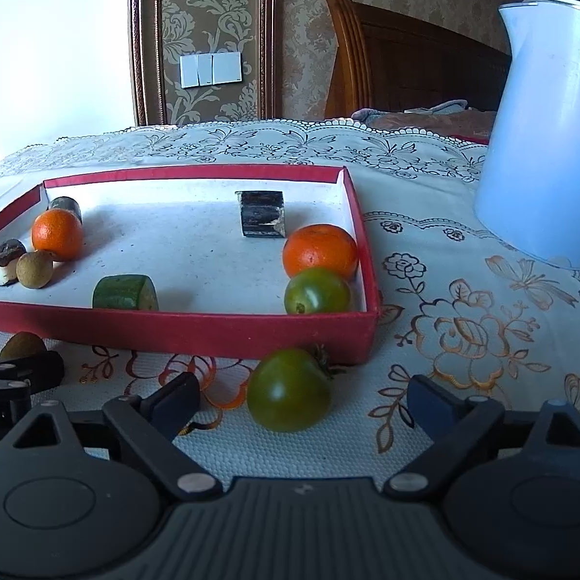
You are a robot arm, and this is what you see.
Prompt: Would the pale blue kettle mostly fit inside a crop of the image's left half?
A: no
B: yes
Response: A: no

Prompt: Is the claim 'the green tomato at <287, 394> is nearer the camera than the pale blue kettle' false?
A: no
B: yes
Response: A: no

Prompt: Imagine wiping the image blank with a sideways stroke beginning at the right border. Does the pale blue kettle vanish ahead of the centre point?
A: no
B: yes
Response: B: yes

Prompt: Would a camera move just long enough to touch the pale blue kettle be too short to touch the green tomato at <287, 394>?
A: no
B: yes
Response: A: no

